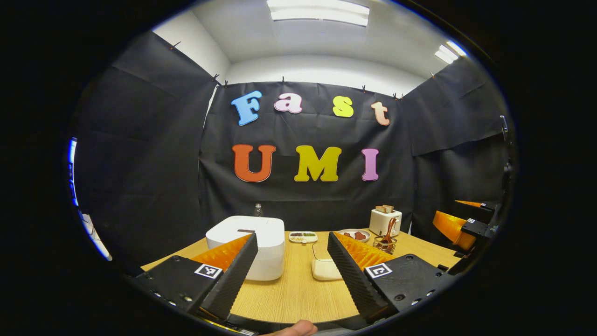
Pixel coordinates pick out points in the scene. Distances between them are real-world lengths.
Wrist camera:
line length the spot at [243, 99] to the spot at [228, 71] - 0.98 m
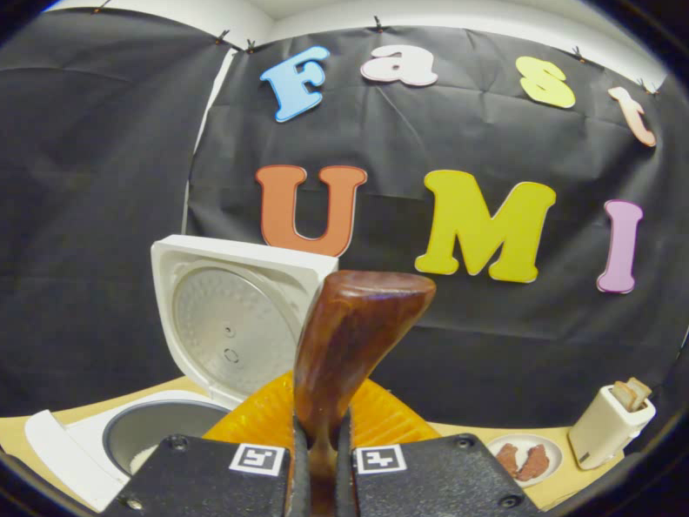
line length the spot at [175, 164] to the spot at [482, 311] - 1.03 m
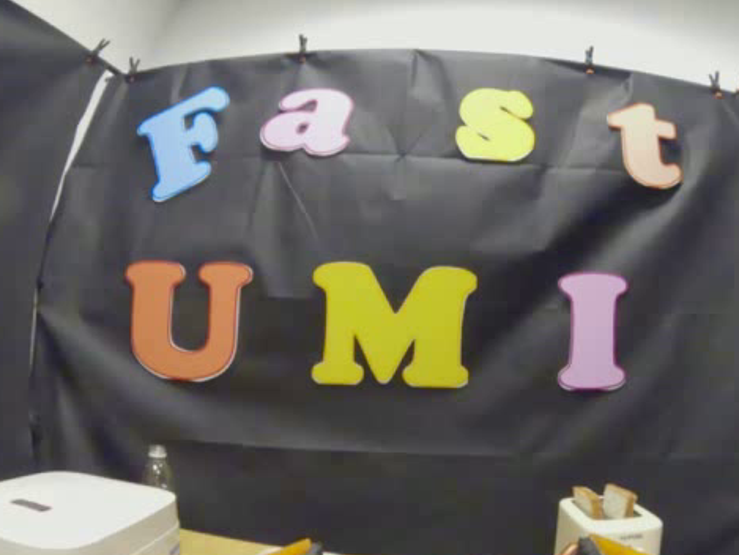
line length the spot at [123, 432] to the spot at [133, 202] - 0.65 m
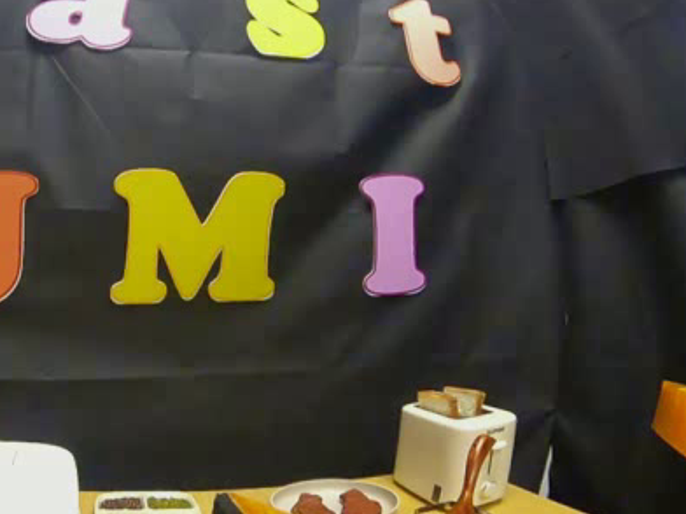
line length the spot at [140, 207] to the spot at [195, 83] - 0.30 m
